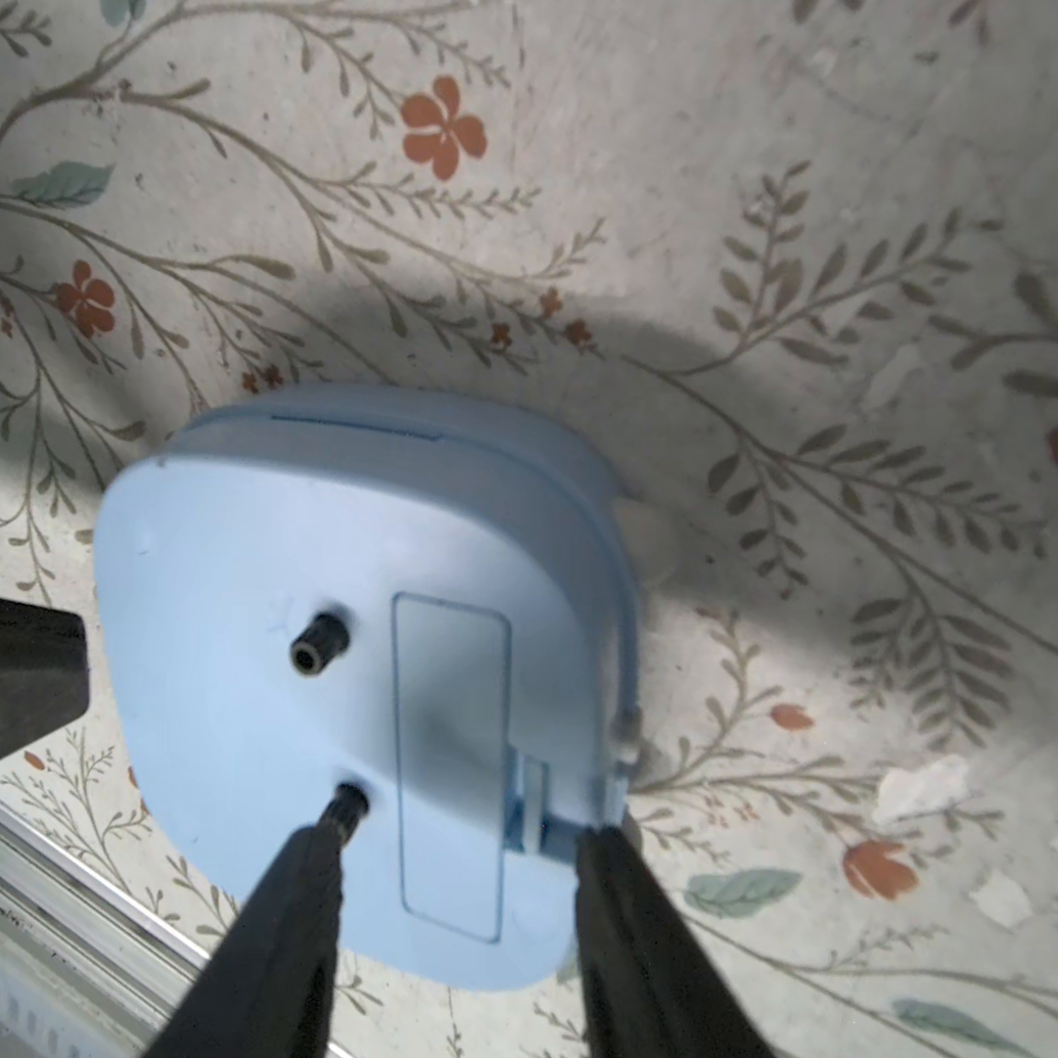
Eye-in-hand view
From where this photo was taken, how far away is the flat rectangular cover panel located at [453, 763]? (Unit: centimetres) 10.8
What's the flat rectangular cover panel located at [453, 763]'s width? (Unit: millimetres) 18
